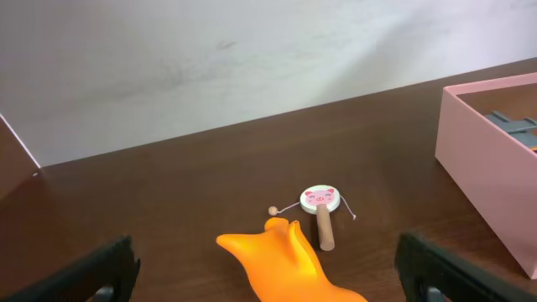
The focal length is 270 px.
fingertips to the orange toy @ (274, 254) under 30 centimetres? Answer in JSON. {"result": true}
